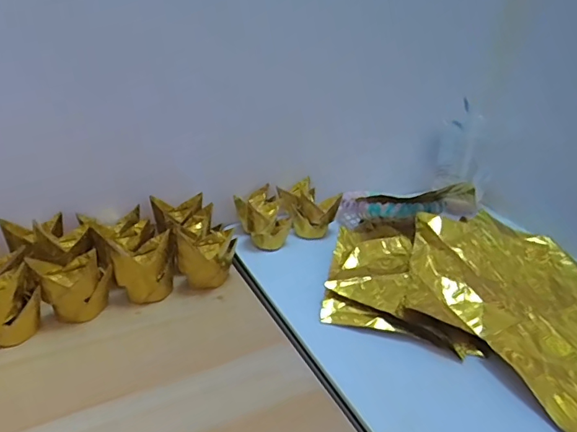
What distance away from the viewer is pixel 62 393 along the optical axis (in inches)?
15.23

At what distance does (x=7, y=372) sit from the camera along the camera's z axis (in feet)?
1.277

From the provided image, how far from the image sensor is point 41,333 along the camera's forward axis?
0.419 m

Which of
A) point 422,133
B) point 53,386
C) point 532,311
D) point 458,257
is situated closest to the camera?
point 53,386

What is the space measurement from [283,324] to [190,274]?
0.104 meters

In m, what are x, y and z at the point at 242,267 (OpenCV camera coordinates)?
(-0.051, 0.057, 0.523)

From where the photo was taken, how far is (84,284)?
0.420 m

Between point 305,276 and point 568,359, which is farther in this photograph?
point 305,276

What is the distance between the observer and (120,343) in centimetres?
42.4

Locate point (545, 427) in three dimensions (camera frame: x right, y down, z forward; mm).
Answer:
(194, 160, 375)

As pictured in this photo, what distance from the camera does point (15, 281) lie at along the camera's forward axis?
0.393 metres

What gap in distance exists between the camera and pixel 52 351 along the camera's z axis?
0.410 metres

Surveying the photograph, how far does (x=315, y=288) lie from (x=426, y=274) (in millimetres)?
109

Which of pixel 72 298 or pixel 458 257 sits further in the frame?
pixel 458 257

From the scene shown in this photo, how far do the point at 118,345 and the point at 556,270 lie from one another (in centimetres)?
44.5

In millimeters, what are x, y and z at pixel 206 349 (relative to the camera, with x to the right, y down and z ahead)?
(-74, 120, 428)

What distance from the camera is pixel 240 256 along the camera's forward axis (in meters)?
0.534

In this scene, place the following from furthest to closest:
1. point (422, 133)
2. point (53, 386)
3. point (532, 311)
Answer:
point (422, 133) → point (532, 311) → point (53, 386)

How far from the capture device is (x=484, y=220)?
570 millimetres

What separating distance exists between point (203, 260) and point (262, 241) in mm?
99

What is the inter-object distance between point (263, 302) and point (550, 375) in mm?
252

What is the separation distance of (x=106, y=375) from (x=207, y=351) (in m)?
0.087

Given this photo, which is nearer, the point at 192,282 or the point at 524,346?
the point at 524,346
